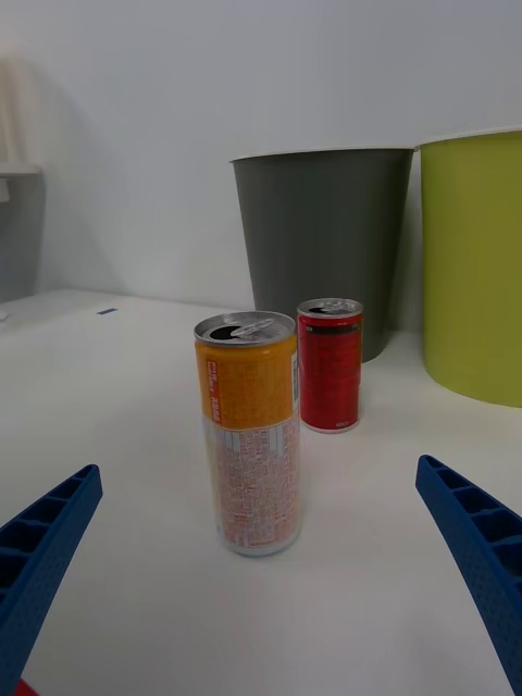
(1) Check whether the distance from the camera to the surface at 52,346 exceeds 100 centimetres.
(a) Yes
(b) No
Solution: b
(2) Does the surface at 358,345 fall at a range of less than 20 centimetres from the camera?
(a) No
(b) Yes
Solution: a
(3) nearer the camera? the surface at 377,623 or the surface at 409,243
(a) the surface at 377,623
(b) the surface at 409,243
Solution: a
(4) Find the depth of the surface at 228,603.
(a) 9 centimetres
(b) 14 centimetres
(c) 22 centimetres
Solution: c
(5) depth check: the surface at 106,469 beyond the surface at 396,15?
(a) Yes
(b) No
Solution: b
